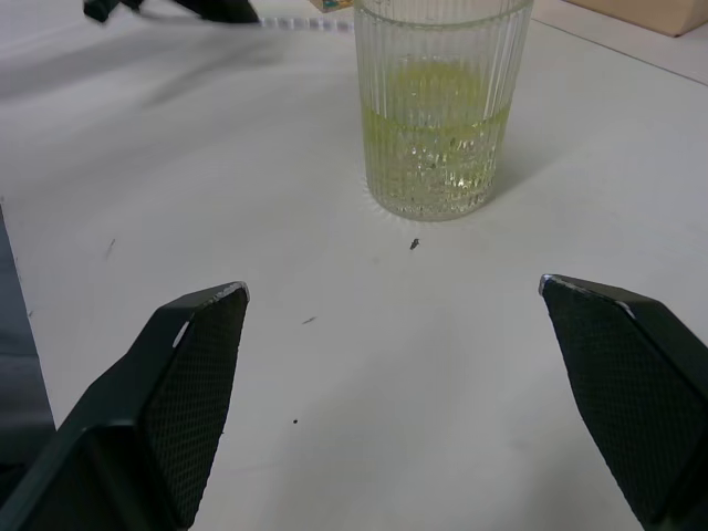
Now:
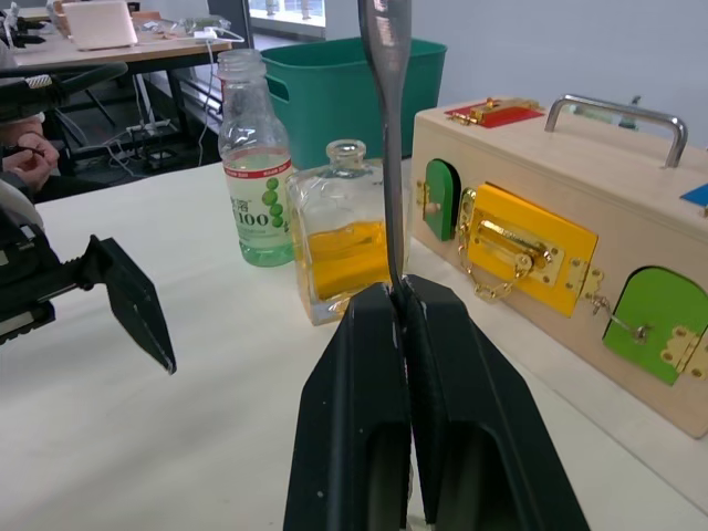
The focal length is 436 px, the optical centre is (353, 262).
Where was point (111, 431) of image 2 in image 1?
[156, 96]
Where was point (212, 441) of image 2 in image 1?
[250, 91]
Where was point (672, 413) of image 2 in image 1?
[656, 26]
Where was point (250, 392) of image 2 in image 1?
[274, 64]
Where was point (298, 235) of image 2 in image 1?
out of view
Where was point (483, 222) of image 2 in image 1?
out of view
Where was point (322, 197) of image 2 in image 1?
out of view
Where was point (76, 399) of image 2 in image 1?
[117, 84]
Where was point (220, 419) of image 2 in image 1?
[252, 80]
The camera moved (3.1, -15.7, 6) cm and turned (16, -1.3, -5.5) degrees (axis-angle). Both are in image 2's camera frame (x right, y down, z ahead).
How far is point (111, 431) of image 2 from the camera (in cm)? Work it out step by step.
Same point in image 1: (156, 96)
Lens distortion: small
Without the rotation = (156, 96) rotated by (-16, 1.3, 5.5) degrees = (190, 210)
Shift in y = 210 - 431 = -221 px
Pixels from centre = 210 - 262 = -52 px
Depth = (focal length * move down - pixels from centre * move ahead) / shift = (436 * (-15.7) - (-52) * 6) / (-221) = (-6845.2 - (-312)) / (-221) = -6533.2 / (-221) = 29.6 cm
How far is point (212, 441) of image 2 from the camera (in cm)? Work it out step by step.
Same point in image 1: (250, 91)
Lens distortion: small
Without the rotation = (250, 91) rotated by (-16, 1.3, 5.5) degrees = (277, 213)
Shift in y = 213 - 441 = -228 px
Pixels from centre = 213 - 262 = -49 px
Depth = (focal length * move down - pixels from centre * move ahead) / shift = (436 * (-15.7) - (-49) * 6) / (-228) = (-6845.2 - (-294)) / (-228) = -6551.2 / (-228) = 28.7 cm
